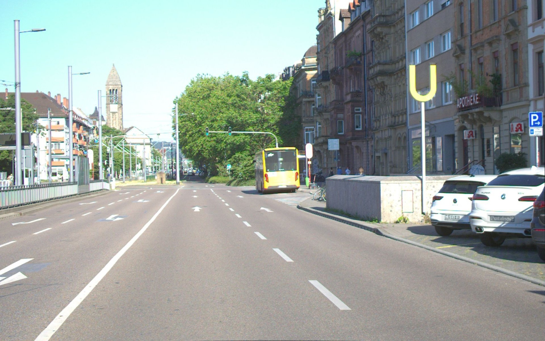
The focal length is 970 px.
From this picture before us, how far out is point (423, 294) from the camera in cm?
1224

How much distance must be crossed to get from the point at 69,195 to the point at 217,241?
3873 cm

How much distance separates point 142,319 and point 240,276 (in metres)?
4.31

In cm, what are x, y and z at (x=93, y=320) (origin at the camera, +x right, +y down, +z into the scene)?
(-180, 155, 988)

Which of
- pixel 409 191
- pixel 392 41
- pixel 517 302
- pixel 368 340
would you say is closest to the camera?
pixel 368 340

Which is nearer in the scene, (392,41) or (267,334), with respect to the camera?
(267,334)

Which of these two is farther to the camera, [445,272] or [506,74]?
[506,74]

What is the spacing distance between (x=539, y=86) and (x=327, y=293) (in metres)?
37.4

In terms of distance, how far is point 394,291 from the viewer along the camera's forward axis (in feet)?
41.1

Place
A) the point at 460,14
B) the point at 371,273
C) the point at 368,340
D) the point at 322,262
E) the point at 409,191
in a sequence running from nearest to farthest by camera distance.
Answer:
the point at 368,340
the point at 371,273
the point at 322,262
the point at 409,191
the point at 460,14

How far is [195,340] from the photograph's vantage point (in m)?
8.84

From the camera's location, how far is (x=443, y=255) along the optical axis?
18197 mm

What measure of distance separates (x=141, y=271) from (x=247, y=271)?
1604 millimetres

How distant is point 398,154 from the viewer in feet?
258

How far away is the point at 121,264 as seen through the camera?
15990mm

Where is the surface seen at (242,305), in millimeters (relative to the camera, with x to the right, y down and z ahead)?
(-321, 1570, 11112)

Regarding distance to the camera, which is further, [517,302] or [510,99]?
[510,99]

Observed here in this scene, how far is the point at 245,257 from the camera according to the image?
1756 centimetres

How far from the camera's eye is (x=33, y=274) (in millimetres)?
15127

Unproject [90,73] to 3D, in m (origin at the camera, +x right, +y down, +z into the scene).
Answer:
(-12.27, -6.35, 66.39)

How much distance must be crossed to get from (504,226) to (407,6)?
199 feet

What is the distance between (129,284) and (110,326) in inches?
138

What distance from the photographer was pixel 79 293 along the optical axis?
12257 mm
